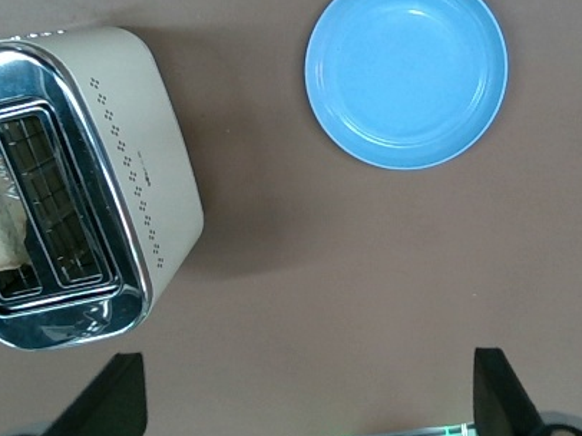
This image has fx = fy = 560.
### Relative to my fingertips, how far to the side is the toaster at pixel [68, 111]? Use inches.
7.6 to the left

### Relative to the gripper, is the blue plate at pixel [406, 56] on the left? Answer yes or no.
No

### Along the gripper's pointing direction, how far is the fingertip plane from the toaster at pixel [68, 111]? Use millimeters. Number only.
244

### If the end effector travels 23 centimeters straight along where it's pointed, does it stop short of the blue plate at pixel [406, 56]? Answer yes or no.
Yes

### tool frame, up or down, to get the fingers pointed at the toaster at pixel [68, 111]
up

